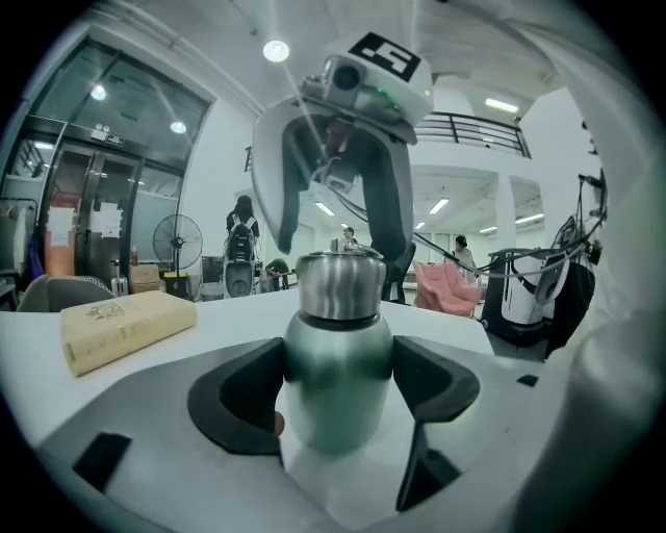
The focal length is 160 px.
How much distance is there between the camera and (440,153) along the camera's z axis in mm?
1995

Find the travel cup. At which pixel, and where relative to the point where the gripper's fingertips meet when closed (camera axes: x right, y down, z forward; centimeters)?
(335, 390), offset (-0.8, 2.2, -3.2)

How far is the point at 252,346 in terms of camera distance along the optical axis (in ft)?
0.276

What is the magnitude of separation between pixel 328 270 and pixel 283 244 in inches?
1.07

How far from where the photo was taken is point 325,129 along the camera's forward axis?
0.094 metres

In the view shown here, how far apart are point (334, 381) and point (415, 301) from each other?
6.926 feet

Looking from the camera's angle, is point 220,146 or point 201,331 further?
point 220,146

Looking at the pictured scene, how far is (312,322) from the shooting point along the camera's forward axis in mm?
89

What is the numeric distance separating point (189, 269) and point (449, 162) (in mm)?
4812

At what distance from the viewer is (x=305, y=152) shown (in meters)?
0.099

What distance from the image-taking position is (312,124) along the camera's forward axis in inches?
3.24

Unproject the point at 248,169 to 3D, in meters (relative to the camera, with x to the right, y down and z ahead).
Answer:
(-2.064, -2.242, 3.105)

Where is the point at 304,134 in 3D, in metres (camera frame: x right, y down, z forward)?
(-0.020, -0.084, 0.084)

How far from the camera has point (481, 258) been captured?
4067 mm

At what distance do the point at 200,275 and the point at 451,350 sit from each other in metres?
3.381

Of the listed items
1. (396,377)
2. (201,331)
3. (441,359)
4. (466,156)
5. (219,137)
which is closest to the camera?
(441,359)

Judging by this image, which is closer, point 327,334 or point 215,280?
point 327,334

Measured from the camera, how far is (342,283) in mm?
84
